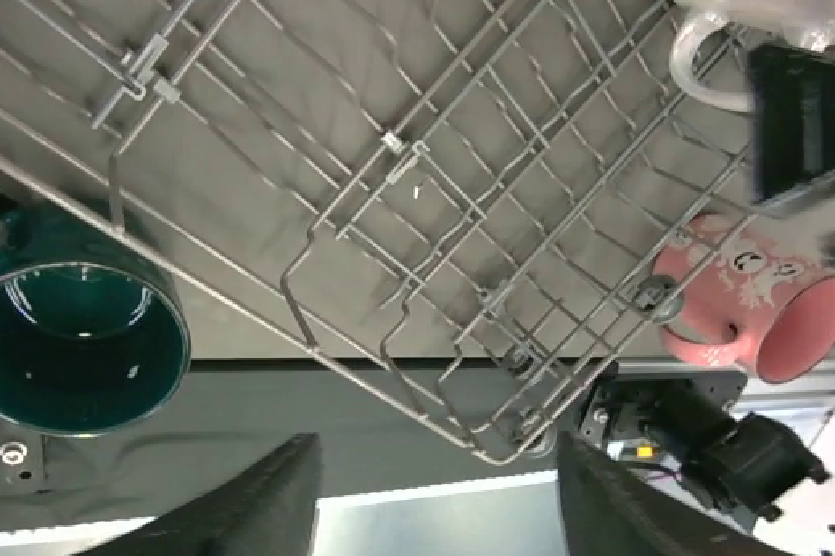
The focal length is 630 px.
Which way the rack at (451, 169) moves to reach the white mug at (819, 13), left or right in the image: right.
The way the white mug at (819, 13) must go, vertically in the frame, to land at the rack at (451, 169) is down.
